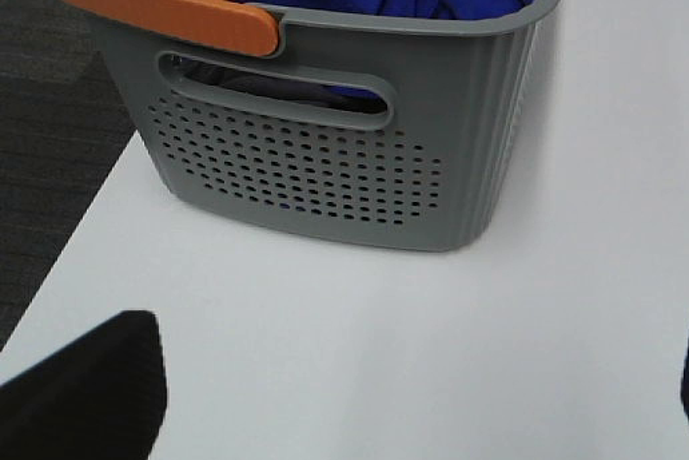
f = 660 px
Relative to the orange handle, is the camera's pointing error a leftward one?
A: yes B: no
B
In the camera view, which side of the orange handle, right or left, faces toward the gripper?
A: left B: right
B
